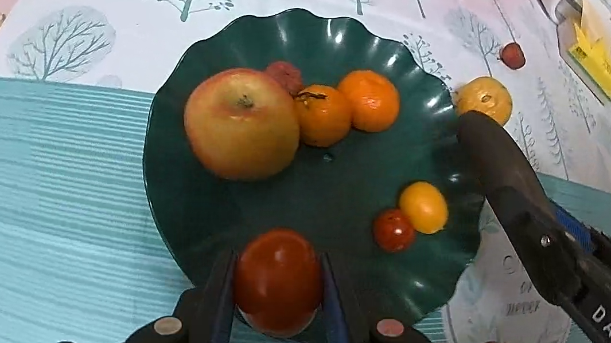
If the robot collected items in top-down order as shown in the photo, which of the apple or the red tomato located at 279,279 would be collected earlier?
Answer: the apple
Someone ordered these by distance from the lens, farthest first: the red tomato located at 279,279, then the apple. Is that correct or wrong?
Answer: wrong
